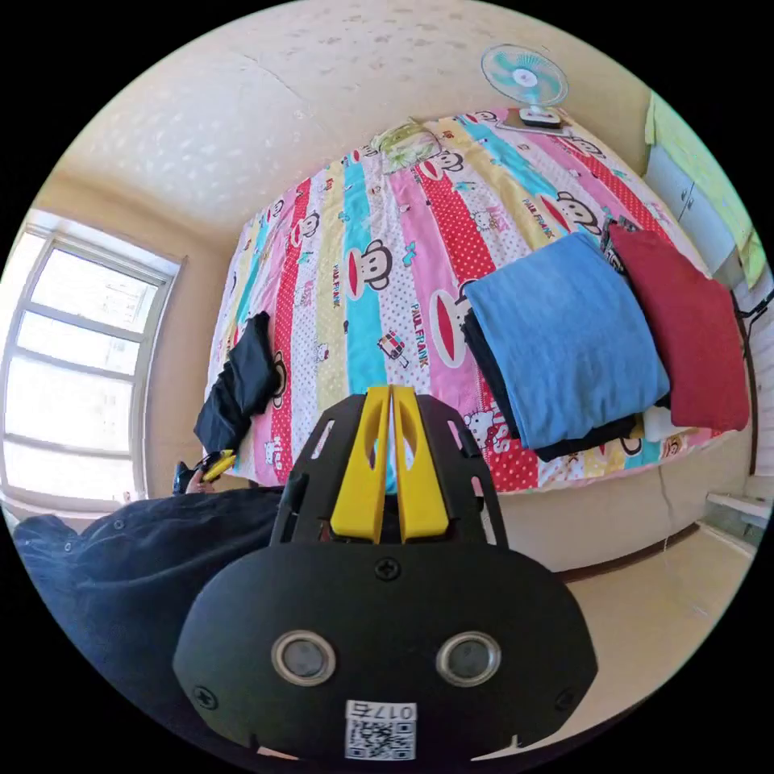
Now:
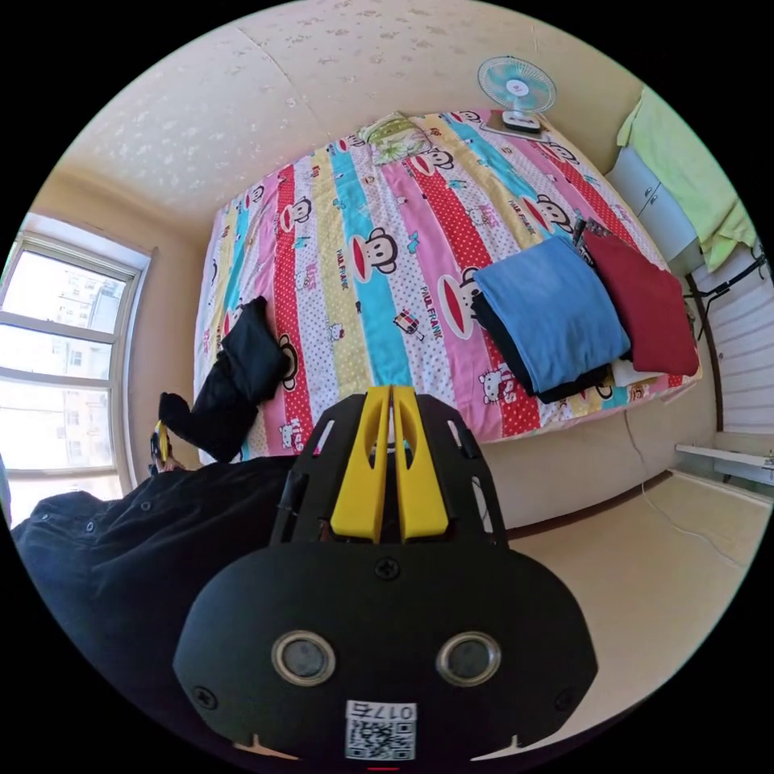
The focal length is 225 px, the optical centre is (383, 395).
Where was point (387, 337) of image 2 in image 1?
[369, 361]
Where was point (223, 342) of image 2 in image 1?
[230, 353]
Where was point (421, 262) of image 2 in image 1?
[415, 276]
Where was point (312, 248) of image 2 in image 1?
[313, 264]
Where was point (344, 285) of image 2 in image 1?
[336, 302]
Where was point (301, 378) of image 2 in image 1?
[287, 397]
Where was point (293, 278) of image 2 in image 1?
[292, 294]
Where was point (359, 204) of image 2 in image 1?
[362, 216]
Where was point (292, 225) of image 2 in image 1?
[300, 239]
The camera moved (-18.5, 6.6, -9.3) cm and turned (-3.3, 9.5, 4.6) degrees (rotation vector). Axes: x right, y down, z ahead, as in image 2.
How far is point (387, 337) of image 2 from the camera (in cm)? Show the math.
In image 1: (369, 361)
Lens distortion: small
Without the rotation = (369, 361) rotated by (3.3, -9.5, -4.6) degrees = (327, 349)
Disparity in x = 327 − 387 = -60 px
Pixels from centre = 327 − 383 = -56 px
Depth = (focal length × move right − pixels from centre × move ahead) / disparity = (225 × (-18.5) − (-56) × (-9.3)) / (-60) = (-4162.5 − 520.8) / (-60) = -4683.3 / (-60) = 78.1 cm
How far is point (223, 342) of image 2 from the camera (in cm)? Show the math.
In image 1: (230, 353)
Lens distortion: too large to triangulate
Depth ≈ 99.3 cm
